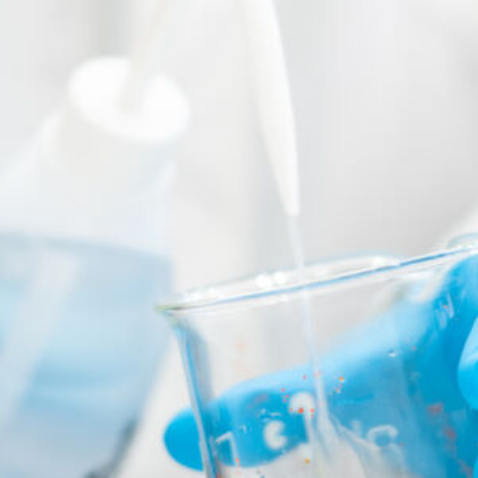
Find the real distance, not the image one, between the bottle cap @ (117, 130) and the plastic squeeze bottle @ (71, 302). I need it in metres. Roughly is fine. Answer: About 0.04 m.
What's the distance from my viewpoint to the bottle cap @ (117, 130)? I need it in metres. Roughly is fine. Answer: About 0.36 m.
Depth reading at the plastic squeeze bottle @ (71, 302)? I need it in metres. Roughly is fine. Answer: About 0.38 m.
I'm checking: point (151, 101) further than 0.6 m from the camera? True or false? Answer: False.
Is the distance from the camera to point (16, 219) greater than the distance to point (346, 131)? True or false? Answer: False.
